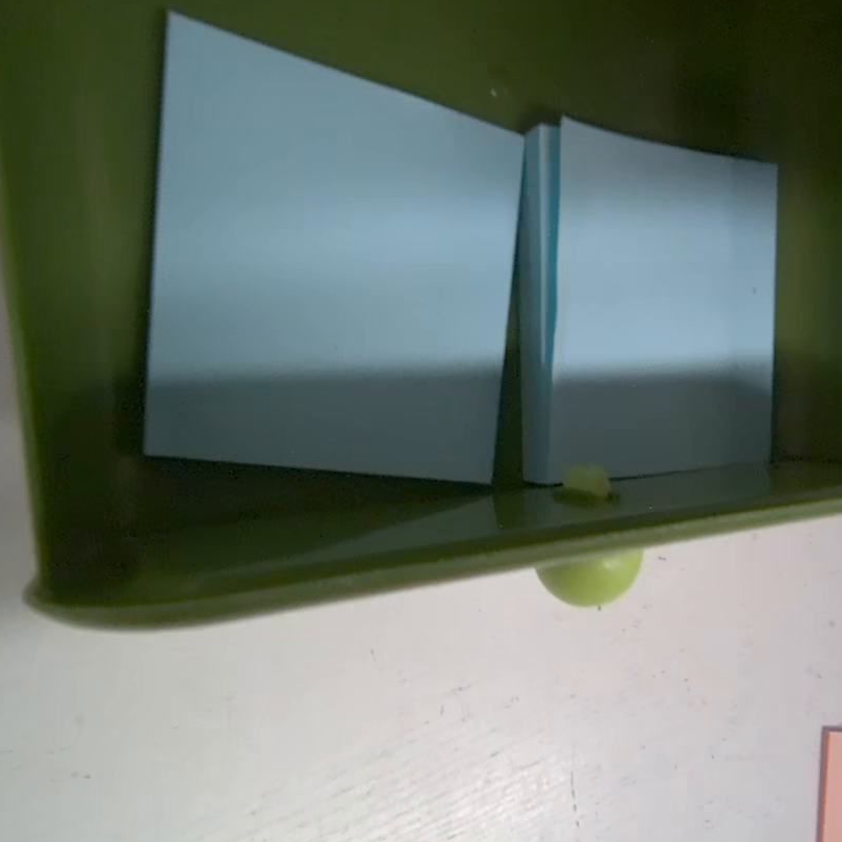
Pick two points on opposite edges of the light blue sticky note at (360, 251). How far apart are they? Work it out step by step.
Actual size ≈ 7.7 cm
Edge pixels: (155, 234), (512, 265)
Size in pixels = √((512 − 155)² + (265 − 234)²) = 358 px
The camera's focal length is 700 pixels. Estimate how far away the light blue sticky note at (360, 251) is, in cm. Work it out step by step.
Distance from the camera = focal length × actual size / size in pixels = 700 × 7.7 / 358 = 15.1 cm
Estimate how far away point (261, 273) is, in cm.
14.3
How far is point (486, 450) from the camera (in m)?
0.170
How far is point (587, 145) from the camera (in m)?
0.167
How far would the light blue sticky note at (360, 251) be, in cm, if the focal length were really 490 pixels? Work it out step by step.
Distance from the camera = focal length × actual size / size in pixels = 490 × 7.7 / 358 = 10.5 cm
